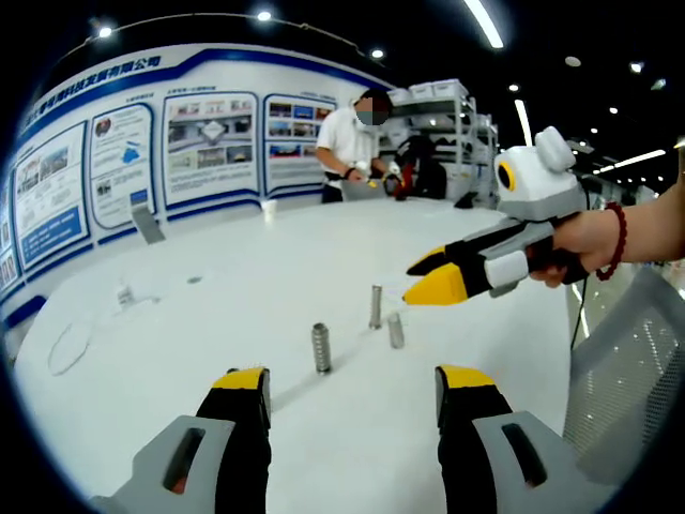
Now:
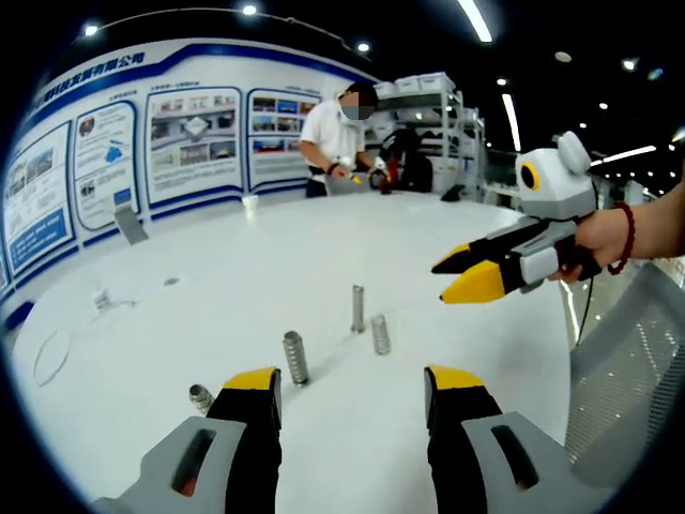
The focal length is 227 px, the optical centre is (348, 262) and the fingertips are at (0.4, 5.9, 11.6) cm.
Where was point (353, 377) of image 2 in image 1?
[370, 368]
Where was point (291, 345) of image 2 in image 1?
[319, 335]
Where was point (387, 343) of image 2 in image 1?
[402, 340]
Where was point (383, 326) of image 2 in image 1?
[398, 323]
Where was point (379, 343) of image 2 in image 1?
[394, 339]
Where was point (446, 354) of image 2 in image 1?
[459, 352]
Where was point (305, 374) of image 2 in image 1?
[328, 363]
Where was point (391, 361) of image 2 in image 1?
[405, 357]
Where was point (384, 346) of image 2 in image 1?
[400, 342]
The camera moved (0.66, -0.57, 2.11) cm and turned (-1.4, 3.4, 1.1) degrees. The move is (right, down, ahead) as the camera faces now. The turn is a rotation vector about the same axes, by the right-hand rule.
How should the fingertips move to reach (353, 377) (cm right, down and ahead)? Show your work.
In image 1: (370, 368)
Lens distortion: too large to triangulate
Depth ≈ 19.1 cm
Right of the camera ≈ 0.5 cm
Down from the camera ≈ 10.6 cm
Offset = (right, down, depth) - fingertips = (0.5, 10.6, 19.1) - (0.4, 5.9, 11.6) = (0.1, 4.7, 7.5) cm
If I closed now, would that point be between the fingertips? no
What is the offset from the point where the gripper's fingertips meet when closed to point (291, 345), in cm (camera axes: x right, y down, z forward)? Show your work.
In image 1: (319, 335)
Lens distortion: too large to triangulate
Depth ≈ 16.2 cm
Right of the camera ≈ -4.4 cm
Down from the camera ≈ 6.3 cm
Offset = (right, down, depth) - fingertips = (-4.4, 6.3, 16.2) - (0.4, 5.9, 11.6) = (-4.8, 0.4, 4.6) cm
If I closed now, would that point be between the fingertips? no
